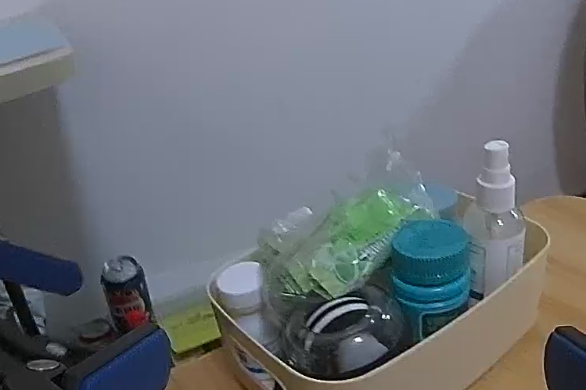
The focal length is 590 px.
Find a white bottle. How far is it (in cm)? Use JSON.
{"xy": [494, 227], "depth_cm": 33.2}
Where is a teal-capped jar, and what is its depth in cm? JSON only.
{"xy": [429, 248], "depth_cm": 32.0}
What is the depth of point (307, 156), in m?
0.985
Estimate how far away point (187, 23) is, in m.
0.791
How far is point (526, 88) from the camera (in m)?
1.221
